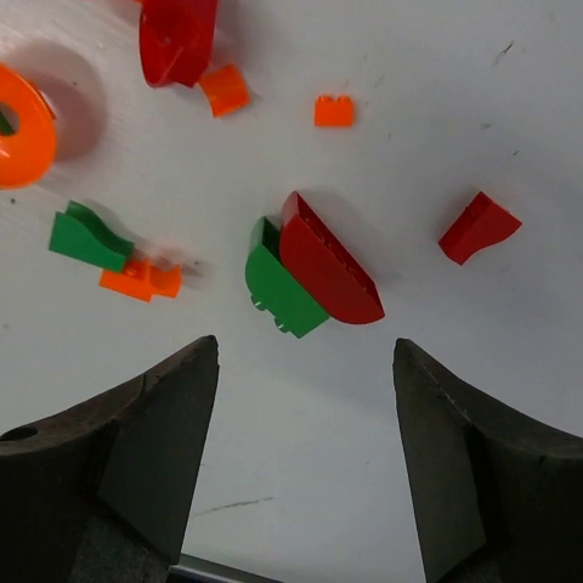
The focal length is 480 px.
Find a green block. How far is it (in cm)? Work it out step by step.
Location: (83, 237)
Opposite edges: (83, 262), (99, 218)
Size in pixels = sqrt((99 - 83)**2 + (262 - 218)**2) = 47 px
Actual size ~ 2.1 cm
Distance = focal length * actual size / size in pixels = 480 * 2.1 / 47 = 21.4 cm
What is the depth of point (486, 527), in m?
0.063
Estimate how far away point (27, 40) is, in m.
0.180
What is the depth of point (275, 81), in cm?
19.3
